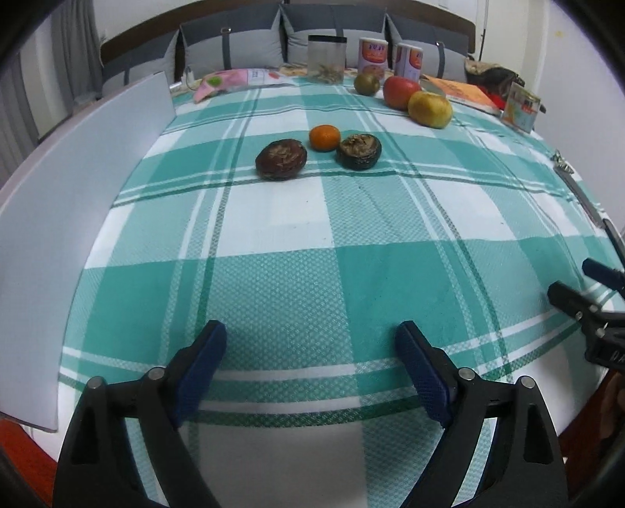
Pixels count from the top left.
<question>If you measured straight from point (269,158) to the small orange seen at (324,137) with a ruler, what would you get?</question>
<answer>Close to 6.4 centimeters.</answer>
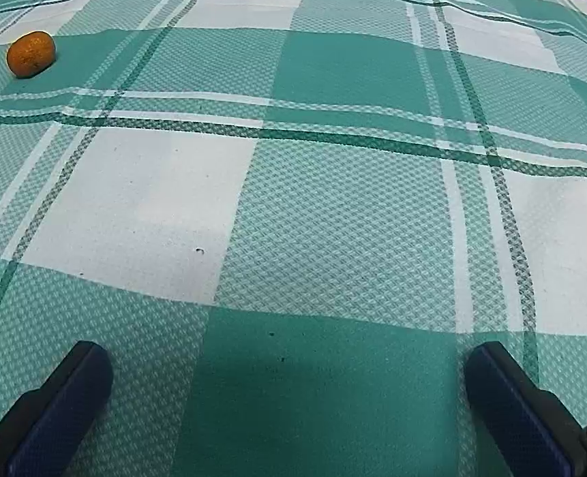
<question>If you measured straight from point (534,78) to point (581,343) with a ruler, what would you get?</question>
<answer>Close to 16.6 centimeters.</answer>
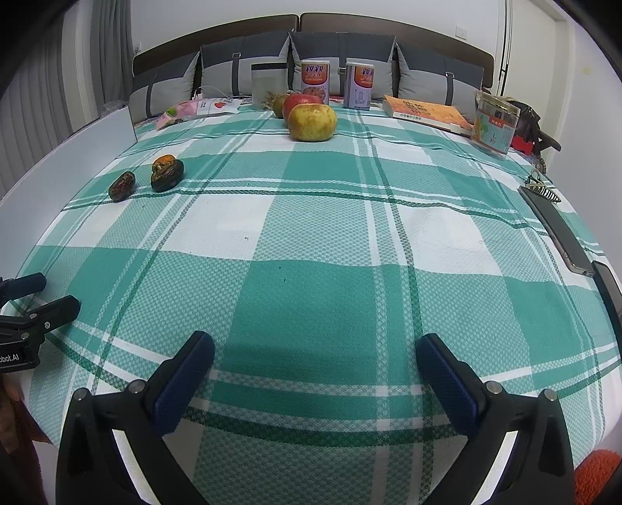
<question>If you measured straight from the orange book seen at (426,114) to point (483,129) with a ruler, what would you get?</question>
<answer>Close to 14.1 centimeters.</answer>
